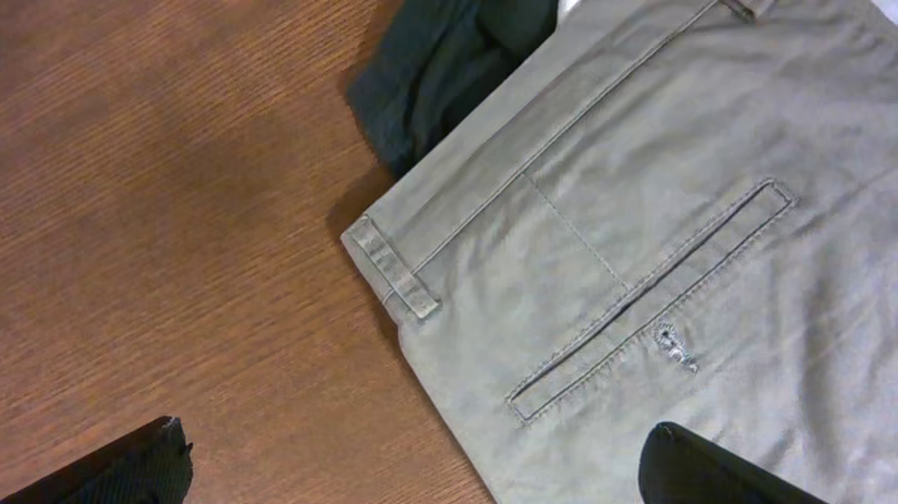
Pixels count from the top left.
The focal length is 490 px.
Input: Quick check: fingertips to the trousers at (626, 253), along the approach axis, how far?
(a) 0.058 m
(b) 0.115 m
Output: b
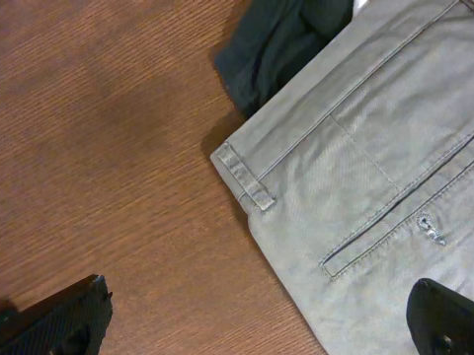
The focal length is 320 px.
Input: Quick check: fingertips to the black garment at (286, 28), along the approach axis, how far?
(a) 0.330 m
(b) 0.174 m
Output: b
